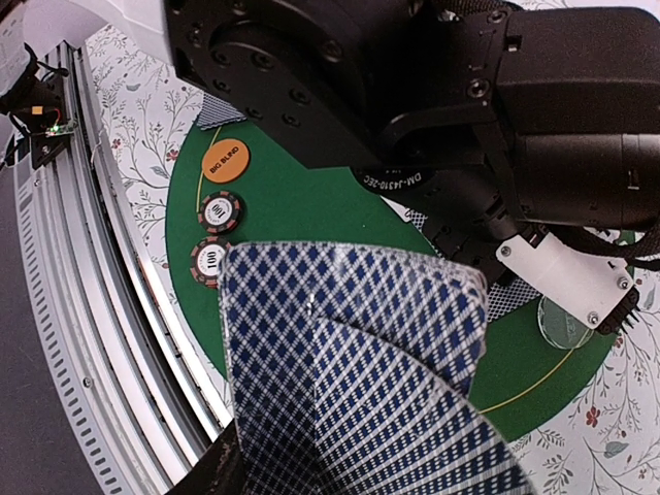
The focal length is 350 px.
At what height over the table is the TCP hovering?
17.7 cm

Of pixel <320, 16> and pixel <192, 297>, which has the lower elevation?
pixel <192, 297>

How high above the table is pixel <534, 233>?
11.2 cm

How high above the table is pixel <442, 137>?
18.4 cm

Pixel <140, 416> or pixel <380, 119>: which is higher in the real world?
pixel <380, 119>

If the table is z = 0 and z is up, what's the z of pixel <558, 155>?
20.4 cm

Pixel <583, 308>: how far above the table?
11.6 cm

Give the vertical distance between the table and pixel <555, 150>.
20.5 cm

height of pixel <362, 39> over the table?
22.6 cm

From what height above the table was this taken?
28.1 cm

